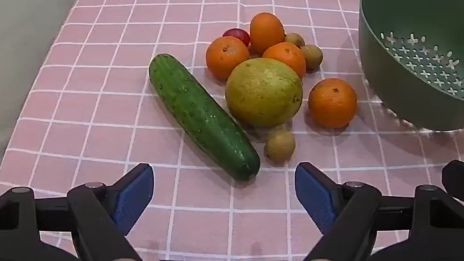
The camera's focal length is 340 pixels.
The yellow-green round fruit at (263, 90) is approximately 6.4 cm in width.
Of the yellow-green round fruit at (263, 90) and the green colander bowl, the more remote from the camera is the green colander bowl.
